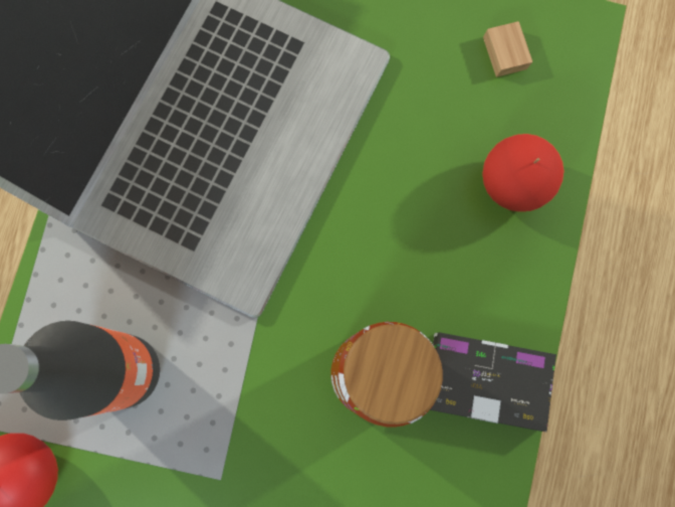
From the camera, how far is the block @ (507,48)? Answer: 30.5 inches
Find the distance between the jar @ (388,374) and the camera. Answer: 22.7 inches
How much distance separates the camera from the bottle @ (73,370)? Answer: 19.0 inches
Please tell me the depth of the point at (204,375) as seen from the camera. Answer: 28.0 inches
